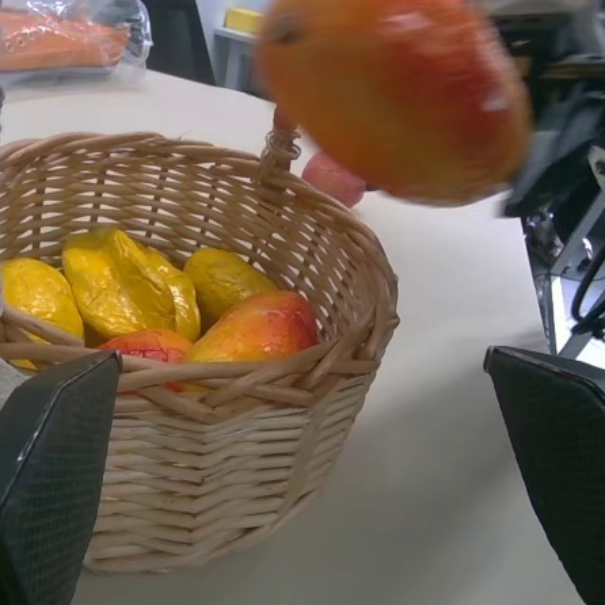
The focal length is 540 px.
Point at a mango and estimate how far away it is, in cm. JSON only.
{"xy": [269, 326], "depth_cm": 22.2}
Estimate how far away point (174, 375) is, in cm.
14.6
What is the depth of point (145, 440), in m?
0.158
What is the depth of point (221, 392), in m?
0.151
